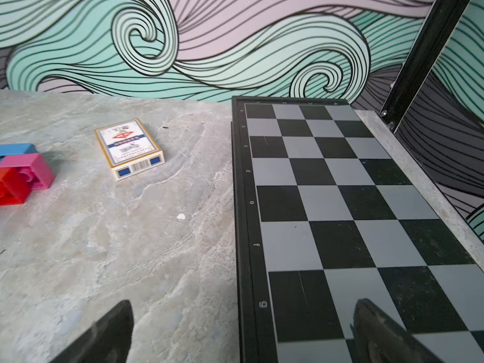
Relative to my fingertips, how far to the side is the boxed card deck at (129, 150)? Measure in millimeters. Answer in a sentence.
In the left-right direction, the boxed card deck at (129, 150) is displaced from the claw by 133 millimetres to the left.
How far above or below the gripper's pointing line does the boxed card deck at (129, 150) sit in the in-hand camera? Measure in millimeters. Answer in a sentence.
In the gripper's frame, the boxed card deck at (129, 150) sits relative to its pointing line, up or down, at 4 millimetres up.
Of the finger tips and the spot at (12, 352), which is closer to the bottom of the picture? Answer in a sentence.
The spot at (12, 352) is nearer the bottom of the picture than the finger tips.
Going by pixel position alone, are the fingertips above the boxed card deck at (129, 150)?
No.
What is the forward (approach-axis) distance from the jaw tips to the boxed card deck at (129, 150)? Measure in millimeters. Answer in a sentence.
For the fingertips to be even with the boxed card deck at (129, 150), the arm must advance 189 millimetres.
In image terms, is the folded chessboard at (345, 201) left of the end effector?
no
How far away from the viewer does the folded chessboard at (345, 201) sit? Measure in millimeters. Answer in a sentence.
Seen from the camera, the folded chessboard at (345, 201) lies at a depth of 202 millimetres.
